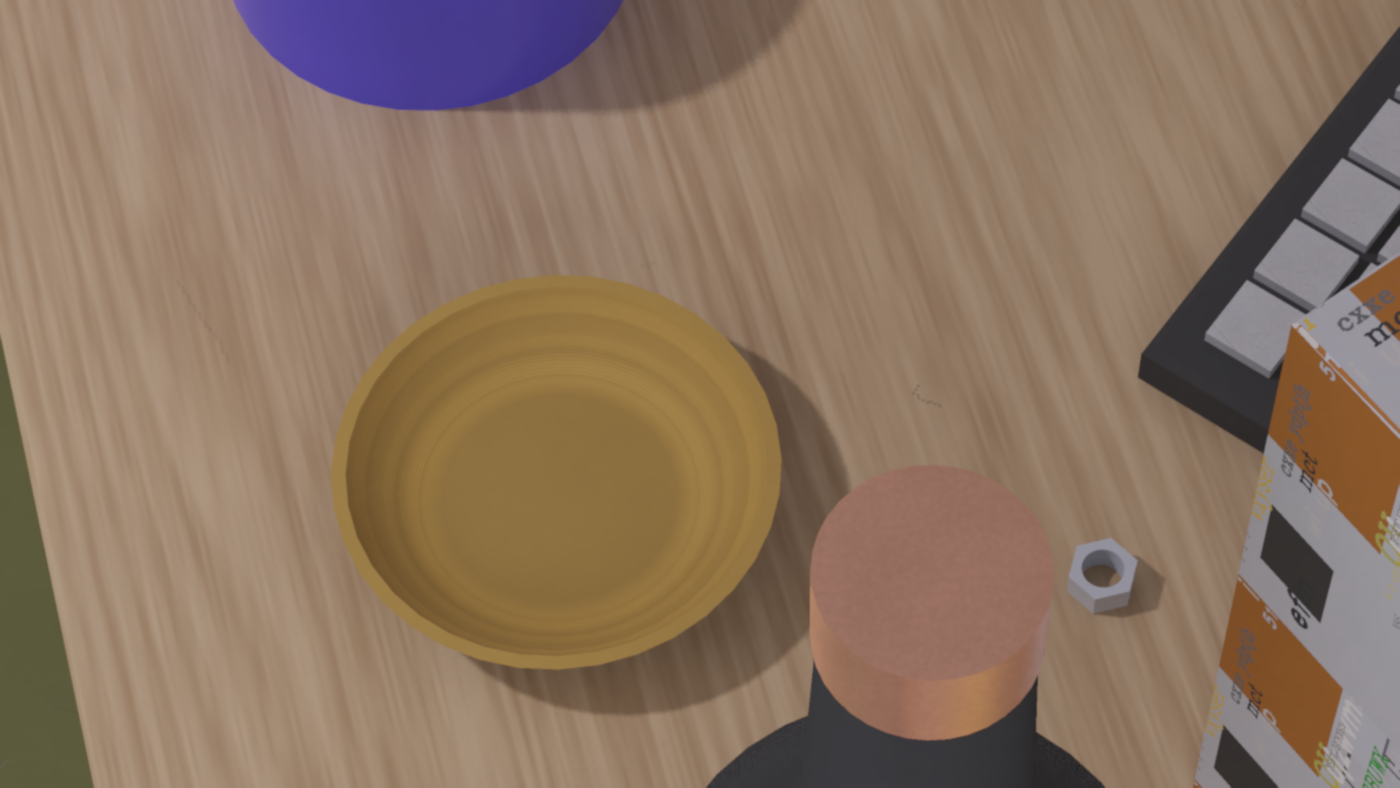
Measured from the camera, the point at (1336, 705) is 70.9 cm away.
The point at (1321, 523) and the bowl at (556, 472) differ in depth, and the closer of them is the point at (1321, 523).
Between the nut at (1106, 557) and the point at (1008, 773), the one that comes first in depth is the point at (1008, 773).
The camera sees the point at (440, 502) at a depth of 83.7 cm.
The depth at the point at (690, 253) is 87.1 cm.
The segment joining the bowl at (556, 472) and the nut at (1106, 557) has a length of 11.6 cm.
The camera sees the point at (1216, 644) at a depth of 82.1 cm.
